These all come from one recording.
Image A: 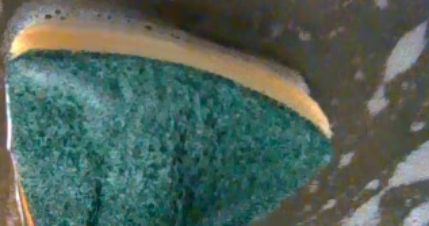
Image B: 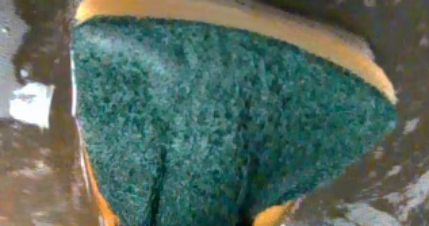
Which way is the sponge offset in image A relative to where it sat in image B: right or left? Left
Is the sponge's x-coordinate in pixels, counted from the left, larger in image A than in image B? No
